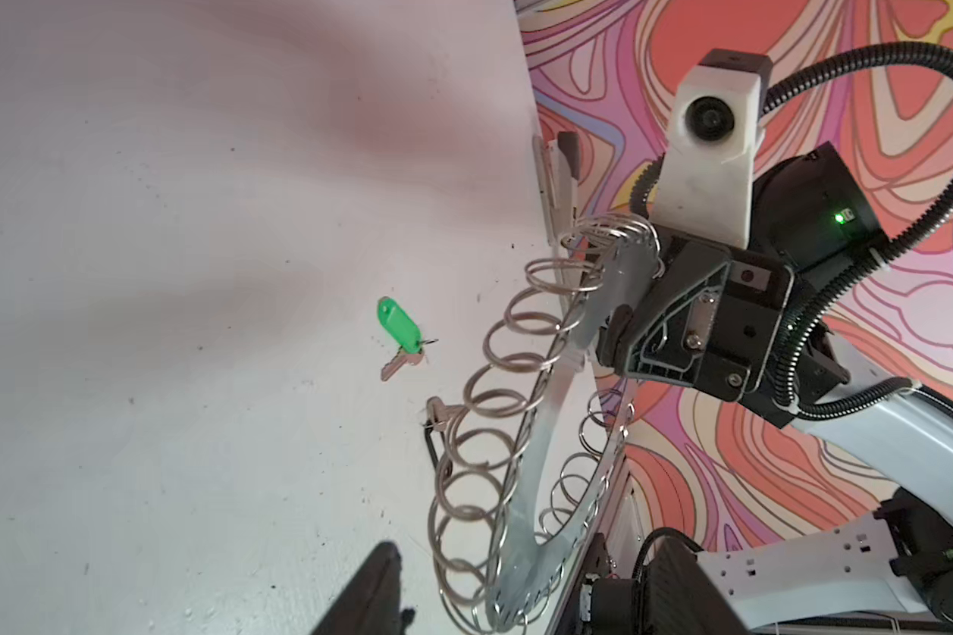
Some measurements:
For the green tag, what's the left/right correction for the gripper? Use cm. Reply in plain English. Maybe 9.9cm to the left.
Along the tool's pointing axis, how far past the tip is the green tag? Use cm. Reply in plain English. Around 26.7cm forward.
